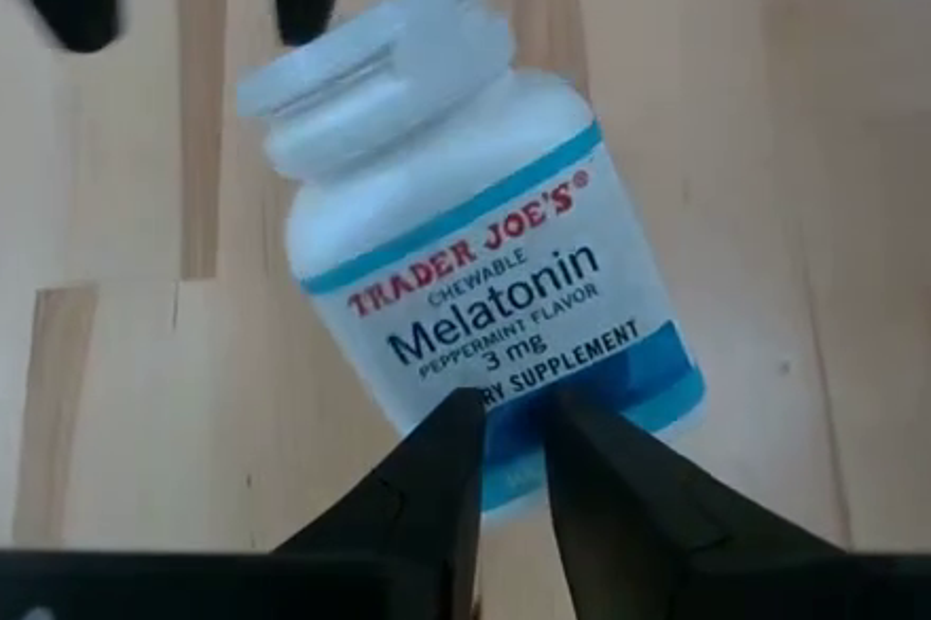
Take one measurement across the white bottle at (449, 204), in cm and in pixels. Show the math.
Physical size ≈ 6.0 cm
Edges: (344, 24), (554, 382)
Size in pixels = √((554 − 344)² + (382 − 24)²) = 415 px
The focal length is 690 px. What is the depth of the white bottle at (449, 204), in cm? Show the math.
Distance from the camera = focal length × physical size ÷ size in pixels = 690 × 6.0 ÷ 415 = 10.0 cm
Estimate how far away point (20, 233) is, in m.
0.156
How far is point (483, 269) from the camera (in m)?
0.102
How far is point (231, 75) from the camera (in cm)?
16.2
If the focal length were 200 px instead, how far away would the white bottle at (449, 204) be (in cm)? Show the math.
Distance from the camera = focal length × physical size ÷ size in pixels = 200 × 6.0 ÷ 415 = 2.9 cm
